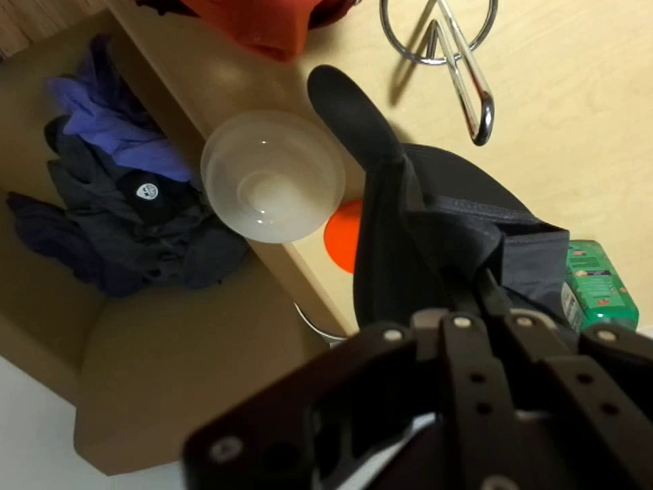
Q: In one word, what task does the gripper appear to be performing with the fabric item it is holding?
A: Packing
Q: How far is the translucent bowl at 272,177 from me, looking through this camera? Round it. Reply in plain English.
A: I'd say 0.68 m.
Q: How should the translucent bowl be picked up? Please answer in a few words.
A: Gently, by its rim.
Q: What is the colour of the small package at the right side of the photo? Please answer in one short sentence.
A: The small package is green.
